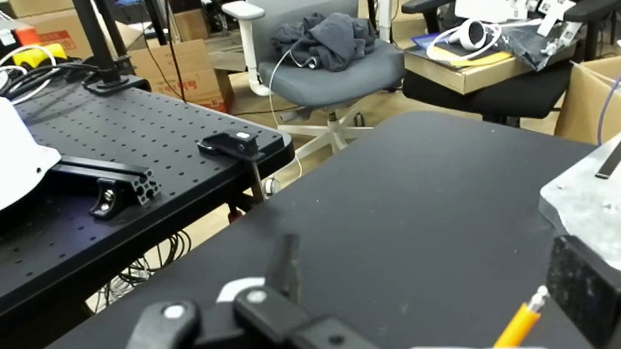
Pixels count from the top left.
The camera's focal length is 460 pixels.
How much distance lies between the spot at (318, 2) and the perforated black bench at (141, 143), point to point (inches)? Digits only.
55
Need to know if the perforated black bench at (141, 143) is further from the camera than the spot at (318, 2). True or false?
false
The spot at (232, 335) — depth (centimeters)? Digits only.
11
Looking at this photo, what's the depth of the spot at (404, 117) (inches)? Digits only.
26
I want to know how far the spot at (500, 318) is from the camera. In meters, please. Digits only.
0.34
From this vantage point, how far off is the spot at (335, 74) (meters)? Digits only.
1.71
